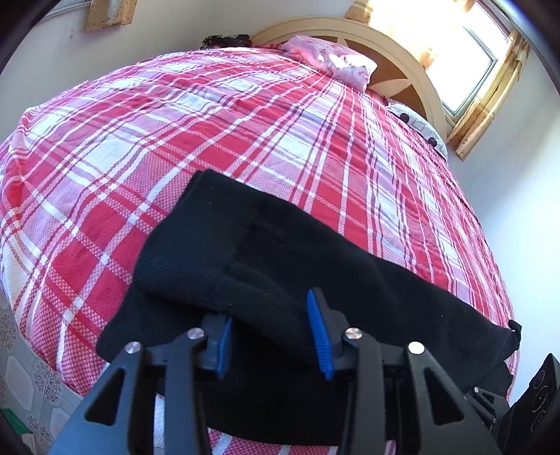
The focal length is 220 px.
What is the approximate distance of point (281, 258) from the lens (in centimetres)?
14.3

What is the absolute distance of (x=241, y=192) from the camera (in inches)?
6.14

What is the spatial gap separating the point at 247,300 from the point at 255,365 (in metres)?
0.043

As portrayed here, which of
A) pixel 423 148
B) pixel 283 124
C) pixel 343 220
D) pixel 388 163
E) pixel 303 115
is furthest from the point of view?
pixel 423 148

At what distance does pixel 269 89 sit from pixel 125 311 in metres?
0.474

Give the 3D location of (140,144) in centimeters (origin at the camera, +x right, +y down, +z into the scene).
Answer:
(-13.5, -9.6, 17.3)

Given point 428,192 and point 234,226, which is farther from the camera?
point 428,192

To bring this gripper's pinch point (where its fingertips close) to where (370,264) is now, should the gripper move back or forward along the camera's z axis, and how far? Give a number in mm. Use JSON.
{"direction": "forward", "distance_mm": 39}

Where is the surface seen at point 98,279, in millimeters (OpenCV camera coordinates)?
(-118, 27, 107)

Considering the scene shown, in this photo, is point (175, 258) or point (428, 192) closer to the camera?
point (175, 258)

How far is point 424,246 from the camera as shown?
27.3cm

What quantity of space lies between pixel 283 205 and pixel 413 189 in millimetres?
378

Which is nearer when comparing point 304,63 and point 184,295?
point 184,295

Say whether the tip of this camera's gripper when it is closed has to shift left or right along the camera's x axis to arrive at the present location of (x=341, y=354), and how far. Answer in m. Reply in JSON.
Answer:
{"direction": "right", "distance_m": 0.025}

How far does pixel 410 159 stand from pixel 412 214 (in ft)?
1.145

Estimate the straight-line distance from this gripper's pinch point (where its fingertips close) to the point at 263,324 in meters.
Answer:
0.031

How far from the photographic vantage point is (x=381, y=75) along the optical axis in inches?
45.13

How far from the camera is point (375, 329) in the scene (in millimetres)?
145

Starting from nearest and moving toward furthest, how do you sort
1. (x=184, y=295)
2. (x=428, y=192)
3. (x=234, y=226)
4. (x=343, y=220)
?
(x=184, y=295)
(x=234, y=226)
(x=343, y=220)
(x=428, y=192)

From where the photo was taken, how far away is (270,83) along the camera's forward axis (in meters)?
0.413

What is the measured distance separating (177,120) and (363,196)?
0.867 feet

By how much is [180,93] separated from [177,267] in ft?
0.978

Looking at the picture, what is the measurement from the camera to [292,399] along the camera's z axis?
0.351 feet

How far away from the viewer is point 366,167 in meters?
0.329

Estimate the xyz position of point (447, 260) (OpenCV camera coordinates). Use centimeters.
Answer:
(29.0, 3.7, 27.0)

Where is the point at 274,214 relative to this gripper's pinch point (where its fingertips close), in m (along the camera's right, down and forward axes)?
(0.001, -0.053, 0.027)

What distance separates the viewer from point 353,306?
148 millimetres
